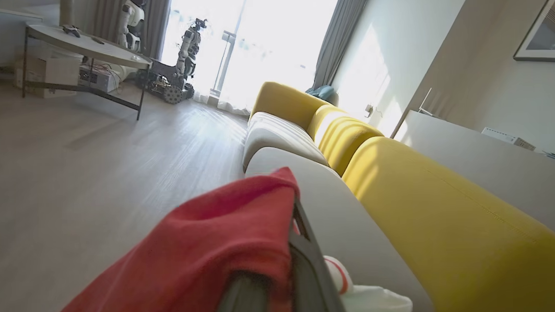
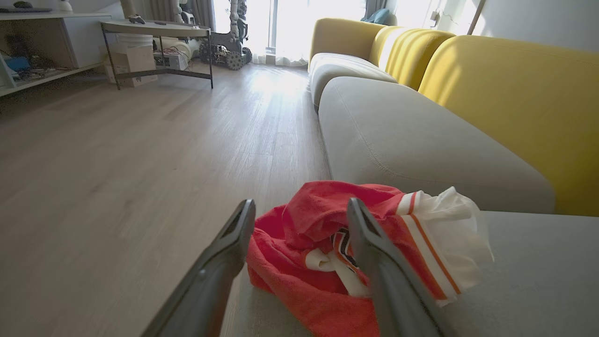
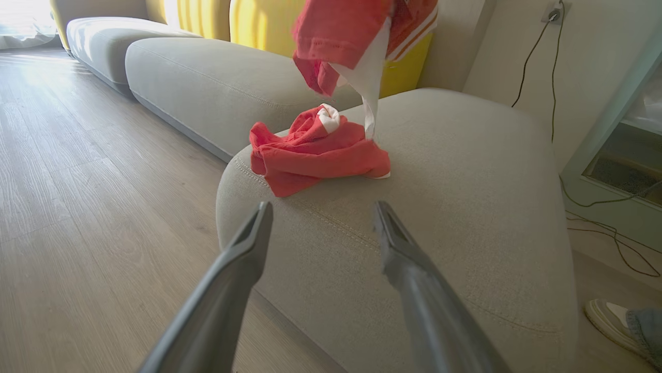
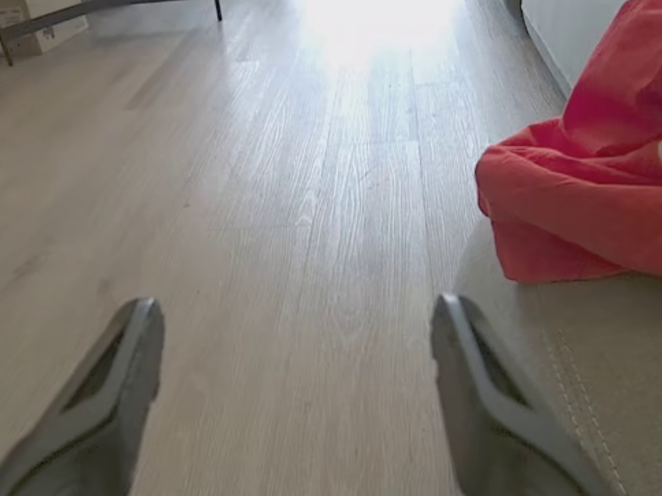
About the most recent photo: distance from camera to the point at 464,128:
1.37m
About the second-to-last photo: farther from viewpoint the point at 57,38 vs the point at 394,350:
The point at 57,38
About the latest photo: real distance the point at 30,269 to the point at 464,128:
0.85m
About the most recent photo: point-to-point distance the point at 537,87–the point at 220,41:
1.09m
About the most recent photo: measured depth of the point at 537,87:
1.50m
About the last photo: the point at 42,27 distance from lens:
2.27m
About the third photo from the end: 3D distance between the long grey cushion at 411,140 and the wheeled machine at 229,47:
3.04m
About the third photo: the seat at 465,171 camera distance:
0.42m
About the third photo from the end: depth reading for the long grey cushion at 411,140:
0.68m
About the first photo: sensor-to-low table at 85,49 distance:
1.70m
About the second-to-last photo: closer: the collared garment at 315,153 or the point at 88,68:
The collared garment at 315,153
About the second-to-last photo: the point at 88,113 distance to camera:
1.26m
